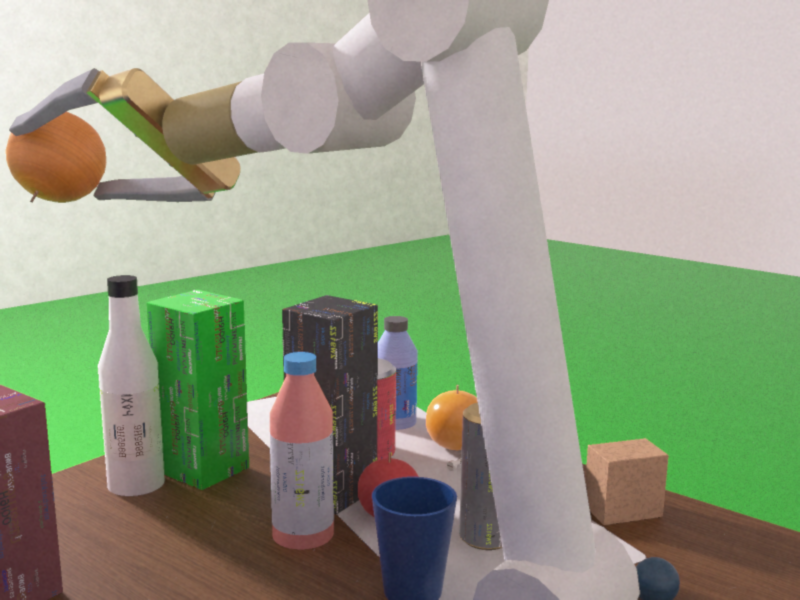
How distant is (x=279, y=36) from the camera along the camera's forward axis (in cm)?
489.1

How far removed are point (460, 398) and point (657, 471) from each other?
0.249 metres

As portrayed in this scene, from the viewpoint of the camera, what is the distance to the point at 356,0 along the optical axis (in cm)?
519.4

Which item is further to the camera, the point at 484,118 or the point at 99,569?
the point at 99,569

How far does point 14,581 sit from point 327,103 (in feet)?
1.641

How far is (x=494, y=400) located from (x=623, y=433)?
98.07 inches

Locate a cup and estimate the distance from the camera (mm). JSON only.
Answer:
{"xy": [413, 535], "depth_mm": 741}

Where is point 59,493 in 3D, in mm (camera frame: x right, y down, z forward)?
(-364, 207, 963)

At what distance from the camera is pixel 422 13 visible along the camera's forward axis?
0.433 meters

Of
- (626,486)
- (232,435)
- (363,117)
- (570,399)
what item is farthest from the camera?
(232,435)

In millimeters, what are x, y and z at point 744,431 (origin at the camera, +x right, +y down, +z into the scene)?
(1095, 418, 2863)

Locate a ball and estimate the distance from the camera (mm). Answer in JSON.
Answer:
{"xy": [657, 579], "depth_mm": 758}

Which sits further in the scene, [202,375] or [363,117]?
[202,375]

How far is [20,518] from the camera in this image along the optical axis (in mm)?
739

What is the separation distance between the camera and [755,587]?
0.804 meters

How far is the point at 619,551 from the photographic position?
19.43 inches

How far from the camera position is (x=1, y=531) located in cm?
72.7

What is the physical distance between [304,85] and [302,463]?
42.2cm

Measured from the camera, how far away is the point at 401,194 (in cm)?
573.2
